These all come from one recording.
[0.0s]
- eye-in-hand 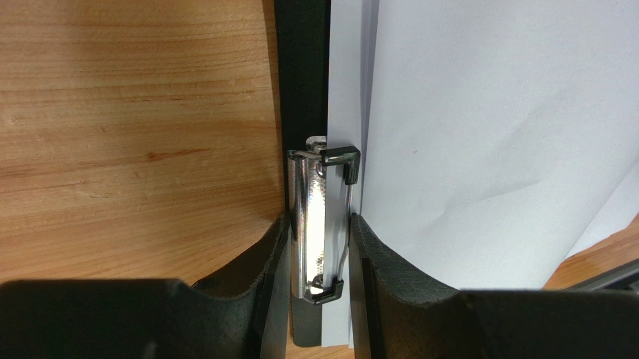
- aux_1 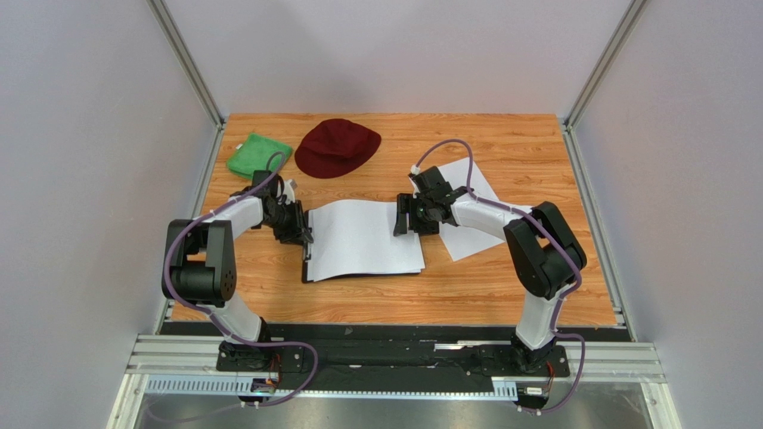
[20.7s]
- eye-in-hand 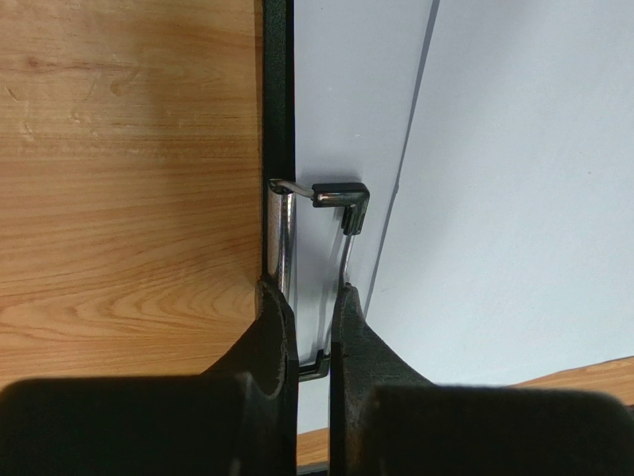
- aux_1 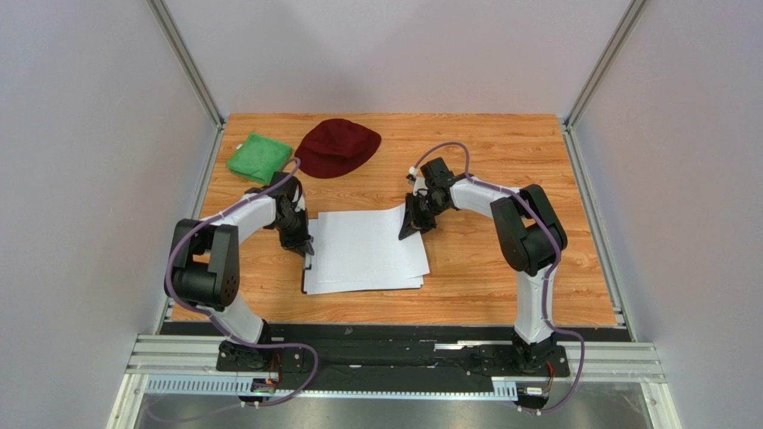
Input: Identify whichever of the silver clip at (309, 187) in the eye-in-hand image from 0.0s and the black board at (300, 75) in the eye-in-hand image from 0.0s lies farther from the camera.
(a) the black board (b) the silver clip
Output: (b)
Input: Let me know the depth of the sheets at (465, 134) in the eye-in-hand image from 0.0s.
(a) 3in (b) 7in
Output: (b)
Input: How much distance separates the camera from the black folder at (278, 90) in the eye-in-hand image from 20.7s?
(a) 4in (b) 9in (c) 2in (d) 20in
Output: (a)
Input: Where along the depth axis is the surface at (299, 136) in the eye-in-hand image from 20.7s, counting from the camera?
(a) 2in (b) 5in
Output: (b)
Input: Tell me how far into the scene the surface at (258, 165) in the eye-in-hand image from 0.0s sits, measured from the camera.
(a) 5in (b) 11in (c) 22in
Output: (a)
